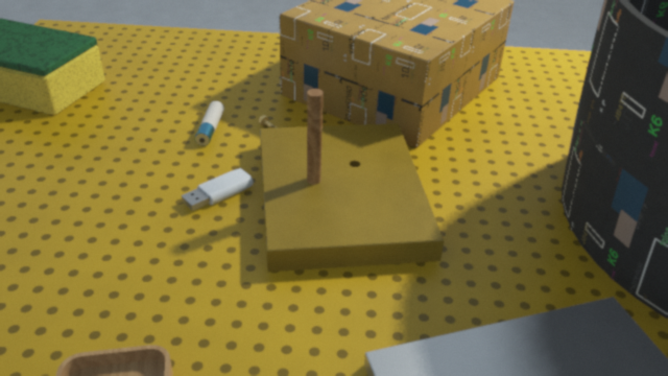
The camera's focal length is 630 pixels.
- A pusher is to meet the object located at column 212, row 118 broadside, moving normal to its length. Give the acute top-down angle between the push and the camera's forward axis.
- 86 degrees
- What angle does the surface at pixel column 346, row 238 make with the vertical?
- 90 degrees
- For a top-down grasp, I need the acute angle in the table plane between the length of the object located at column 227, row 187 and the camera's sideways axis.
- 41 degrees
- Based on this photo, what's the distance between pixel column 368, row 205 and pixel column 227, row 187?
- 9 centimeters
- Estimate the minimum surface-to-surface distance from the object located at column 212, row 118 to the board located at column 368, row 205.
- 3 centimeters
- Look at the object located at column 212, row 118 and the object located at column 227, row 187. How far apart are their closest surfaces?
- 4 centimeters
